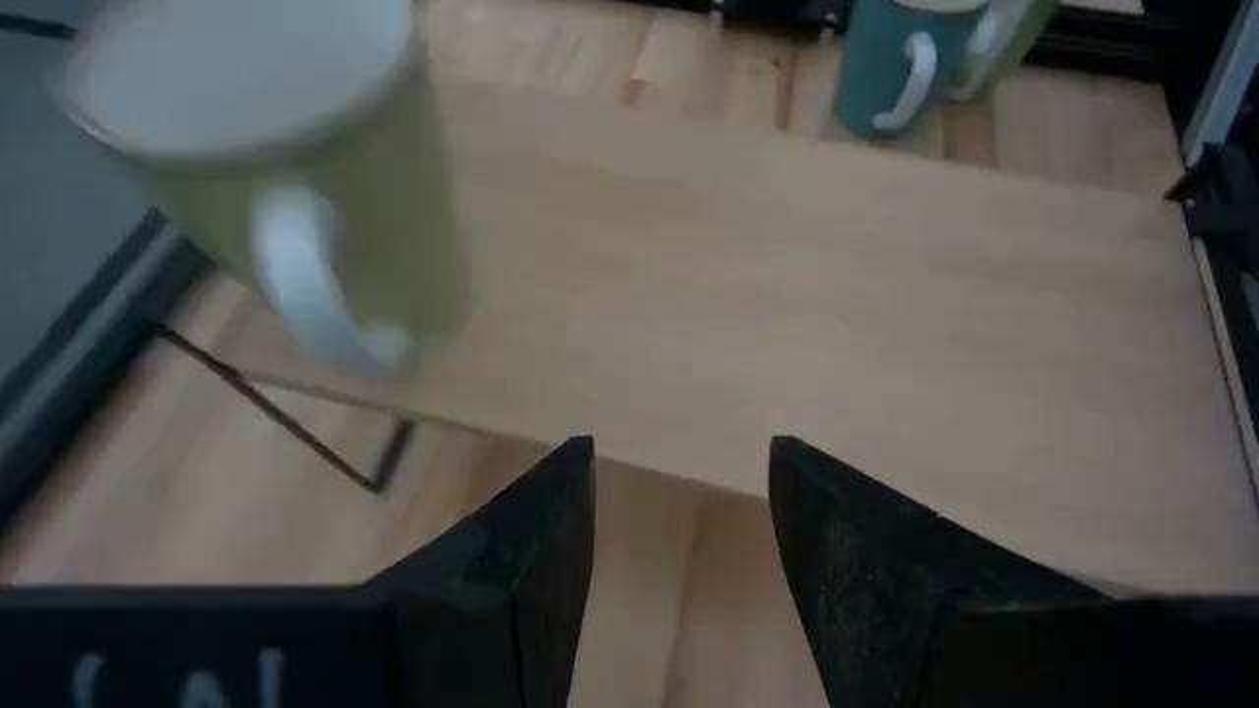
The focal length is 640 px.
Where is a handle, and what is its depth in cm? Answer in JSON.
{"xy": [296, 215], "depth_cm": 16.5}
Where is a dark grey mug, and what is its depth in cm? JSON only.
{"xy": [907, 36], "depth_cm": 45.2}
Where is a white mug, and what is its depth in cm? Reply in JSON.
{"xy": [260, 99], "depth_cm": 17.1}
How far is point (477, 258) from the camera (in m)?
0.29
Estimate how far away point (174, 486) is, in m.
0.38
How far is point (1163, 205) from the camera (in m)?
0.31
